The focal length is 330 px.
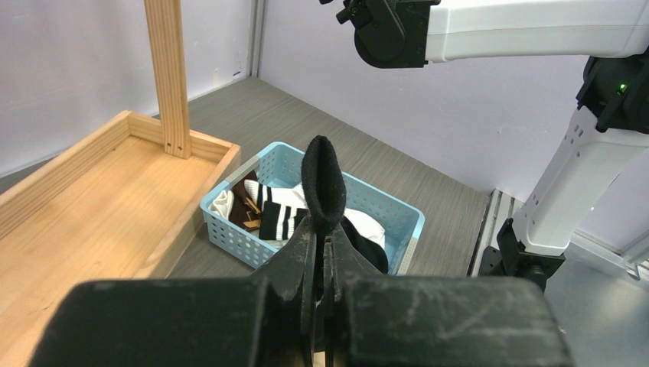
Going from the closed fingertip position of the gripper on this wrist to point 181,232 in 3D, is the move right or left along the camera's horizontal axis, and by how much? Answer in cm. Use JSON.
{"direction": "left", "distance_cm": 19.6}

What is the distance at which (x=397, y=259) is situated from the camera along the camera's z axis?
501 millimetres

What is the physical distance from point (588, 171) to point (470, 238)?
0.310 m

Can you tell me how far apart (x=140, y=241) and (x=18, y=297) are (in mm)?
141

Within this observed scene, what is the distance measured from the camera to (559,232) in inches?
16.63

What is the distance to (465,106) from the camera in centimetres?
72.1

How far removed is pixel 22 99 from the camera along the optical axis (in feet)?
1.676

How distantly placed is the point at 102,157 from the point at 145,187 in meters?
0.106

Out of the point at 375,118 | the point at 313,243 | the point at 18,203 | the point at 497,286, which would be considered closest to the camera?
the point at 497,286

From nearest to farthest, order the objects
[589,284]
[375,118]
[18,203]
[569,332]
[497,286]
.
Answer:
[497,286] → [18,203] → [569,332] → [589,284] → [375,118]

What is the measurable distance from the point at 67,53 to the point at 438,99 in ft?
2.319

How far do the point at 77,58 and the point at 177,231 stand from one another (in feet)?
1.184

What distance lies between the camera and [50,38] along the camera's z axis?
502 millimetres

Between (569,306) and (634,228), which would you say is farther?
(634,228)

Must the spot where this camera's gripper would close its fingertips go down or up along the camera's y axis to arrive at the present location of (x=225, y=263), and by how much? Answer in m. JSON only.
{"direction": "down", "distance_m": 0.098}

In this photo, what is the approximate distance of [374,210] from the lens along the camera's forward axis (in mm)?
581

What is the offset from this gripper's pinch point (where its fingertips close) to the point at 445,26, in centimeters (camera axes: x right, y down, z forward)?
(10.7, -15.5, 13.4)

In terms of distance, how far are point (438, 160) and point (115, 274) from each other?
0.696m

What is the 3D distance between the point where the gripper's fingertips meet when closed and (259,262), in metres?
0.347

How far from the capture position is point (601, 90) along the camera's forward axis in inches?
12.87

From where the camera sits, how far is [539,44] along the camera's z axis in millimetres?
287

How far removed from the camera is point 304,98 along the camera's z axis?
924 mm

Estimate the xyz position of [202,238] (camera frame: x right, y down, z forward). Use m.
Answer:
(-0.189, 0.083, 0.513)

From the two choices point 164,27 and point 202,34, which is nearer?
point 164,27

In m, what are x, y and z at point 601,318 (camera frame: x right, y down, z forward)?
(0.484, 0.232, 0.571)

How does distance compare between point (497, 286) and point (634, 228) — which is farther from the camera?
point (634, 228)

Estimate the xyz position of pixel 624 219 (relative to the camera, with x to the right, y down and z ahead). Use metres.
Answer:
(0.619, 0.070, 0.673)
